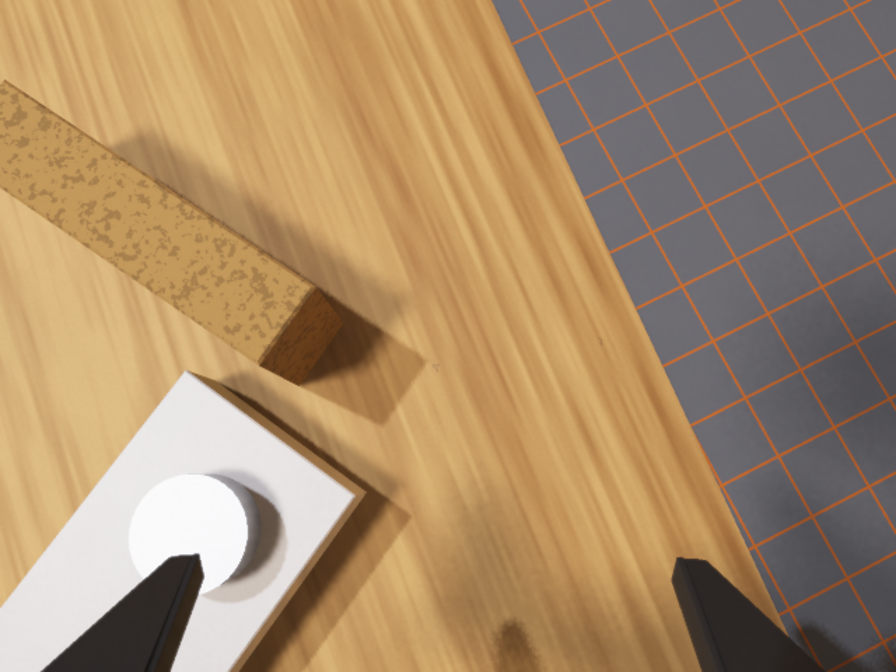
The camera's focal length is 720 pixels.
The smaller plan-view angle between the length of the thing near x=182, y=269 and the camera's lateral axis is 34°.
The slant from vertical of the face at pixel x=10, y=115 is 90°.
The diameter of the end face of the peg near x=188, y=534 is 2.7 centimetres.
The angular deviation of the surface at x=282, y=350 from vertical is 0°.
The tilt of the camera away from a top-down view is 10°.
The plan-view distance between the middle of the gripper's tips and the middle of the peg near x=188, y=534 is 5.9 centimetres.
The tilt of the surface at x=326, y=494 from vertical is 90°.
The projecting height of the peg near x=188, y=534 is 1.2 centimetres.
